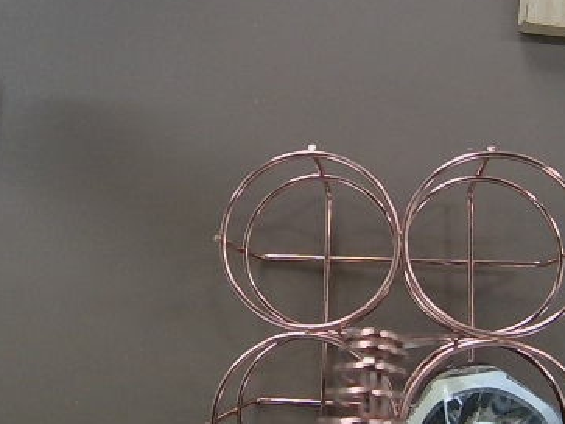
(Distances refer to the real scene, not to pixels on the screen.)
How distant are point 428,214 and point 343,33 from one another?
13.4 cm

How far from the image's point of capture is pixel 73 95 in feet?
1.599

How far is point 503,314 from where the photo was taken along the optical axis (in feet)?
1.472

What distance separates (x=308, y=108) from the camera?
0.477 m

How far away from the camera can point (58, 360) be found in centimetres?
45.9

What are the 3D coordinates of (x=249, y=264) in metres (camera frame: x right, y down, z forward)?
(-0.021, 0.033, 0.462)

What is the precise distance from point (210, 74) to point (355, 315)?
186mm

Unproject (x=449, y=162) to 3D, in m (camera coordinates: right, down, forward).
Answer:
(0.107, -0.032, 0.465)

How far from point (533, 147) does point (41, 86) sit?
1.078 ft

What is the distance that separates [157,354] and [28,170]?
0.149m

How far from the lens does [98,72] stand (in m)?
0.489

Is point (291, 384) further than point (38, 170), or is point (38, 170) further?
point (38, 170)

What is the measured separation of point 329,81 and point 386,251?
0.390 ft

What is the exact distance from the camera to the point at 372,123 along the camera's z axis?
473 millimetres

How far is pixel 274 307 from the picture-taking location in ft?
1.500

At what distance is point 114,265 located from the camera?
467mm

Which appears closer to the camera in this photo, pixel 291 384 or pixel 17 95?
pixel 291 384

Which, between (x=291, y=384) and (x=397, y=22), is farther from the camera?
(x=397, y=22)

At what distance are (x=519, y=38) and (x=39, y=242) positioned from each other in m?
0.342

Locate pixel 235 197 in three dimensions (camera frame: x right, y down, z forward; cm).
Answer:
(-3.0, -1.0, 46.7)

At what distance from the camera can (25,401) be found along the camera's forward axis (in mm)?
456
